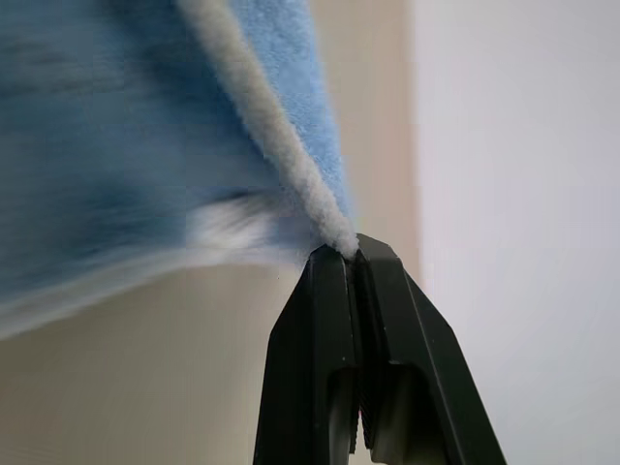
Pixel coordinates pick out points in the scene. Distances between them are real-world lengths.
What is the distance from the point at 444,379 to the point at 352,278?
26 millimetres

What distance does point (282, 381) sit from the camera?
0.192 feet

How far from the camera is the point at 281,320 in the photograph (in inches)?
2.66

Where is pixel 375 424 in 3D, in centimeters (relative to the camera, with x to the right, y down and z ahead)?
(1.2, 3.3, 6.4)

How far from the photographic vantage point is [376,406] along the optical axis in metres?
0.063

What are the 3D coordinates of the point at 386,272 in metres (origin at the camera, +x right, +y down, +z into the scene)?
(0.015, 0.008, 0.072)

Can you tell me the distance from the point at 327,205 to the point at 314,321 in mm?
27

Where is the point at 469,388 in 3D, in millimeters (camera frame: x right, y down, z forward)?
(25, 24, 58)

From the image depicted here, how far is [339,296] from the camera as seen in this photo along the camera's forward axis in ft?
0.223

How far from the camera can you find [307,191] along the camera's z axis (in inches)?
3.13

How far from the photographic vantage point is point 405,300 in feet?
0.219

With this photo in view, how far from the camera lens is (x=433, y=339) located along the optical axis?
0.206 ft

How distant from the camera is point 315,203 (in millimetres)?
81

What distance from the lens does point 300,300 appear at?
0.230 feet
